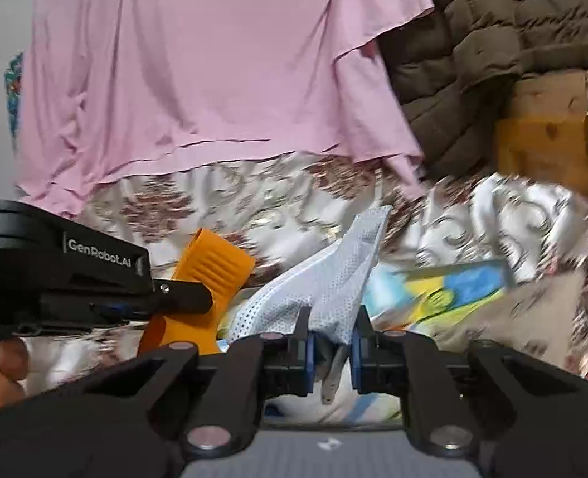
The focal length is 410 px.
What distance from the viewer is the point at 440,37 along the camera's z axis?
0.703m

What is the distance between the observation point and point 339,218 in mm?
676

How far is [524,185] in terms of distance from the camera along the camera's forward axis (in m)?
0.486

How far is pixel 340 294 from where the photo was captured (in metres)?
0.123

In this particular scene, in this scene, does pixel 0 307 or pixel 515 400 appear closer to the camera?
pixel 515 400

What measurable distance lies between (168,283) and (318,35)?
3.315 ft

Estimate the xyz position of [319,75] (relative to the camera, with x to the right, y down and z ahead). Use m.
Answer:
(0.061, -0.431, 1.033)

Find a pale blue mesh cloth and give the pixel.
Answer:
(331, 281)

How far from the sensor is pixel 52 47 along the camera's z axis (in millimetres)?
1017

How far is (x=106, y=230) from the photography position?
73.4cm

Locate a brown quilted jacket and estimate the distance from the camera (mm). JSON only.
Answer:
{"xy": [505, 13], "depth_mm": 545}

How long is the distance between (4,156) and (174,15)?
0.755 m

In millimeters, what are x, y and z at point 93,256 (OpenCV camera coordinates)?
(-78, 8, 147)

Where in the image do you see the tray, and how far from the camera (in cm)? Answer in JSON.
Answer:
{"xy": [442, 293], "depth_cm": 44.0}

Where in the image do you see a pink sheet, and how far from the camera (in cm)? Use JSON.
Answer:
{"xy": [226, 42], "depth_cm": 102.0}

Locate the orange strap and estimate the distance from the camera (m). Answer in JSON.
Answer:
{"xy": [209, 276], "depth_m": 0.236}

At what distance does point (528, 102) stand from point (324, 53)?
599 millimetres

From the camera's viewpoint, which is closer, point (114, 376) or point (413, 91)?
point (114, 376)

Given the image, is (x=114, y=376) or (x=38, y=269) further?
(x=38, y=269)

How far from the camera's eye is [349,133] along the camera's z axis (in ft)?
2.676

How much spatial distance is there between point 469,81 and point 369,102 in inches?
8.54

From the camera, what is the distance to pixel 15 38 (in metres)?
1.037
